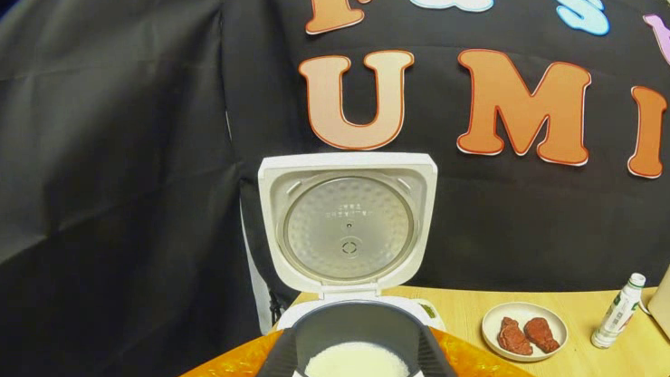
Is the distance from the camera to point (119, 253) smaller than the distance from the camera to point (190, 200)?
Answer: yes
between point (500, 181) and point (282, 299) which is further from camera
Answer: Point (282, 299) sits farther back.
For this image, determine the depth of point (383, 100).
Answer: It's about 73.2 centimeters away.
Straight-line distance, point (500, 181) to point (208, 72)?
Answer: The distance is about 94.8 centimeters.
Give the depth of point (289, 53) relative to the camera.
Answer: Depth: 83.2 centimeters.
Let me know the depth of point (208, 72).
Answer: Roughly 82.9 centimeters.
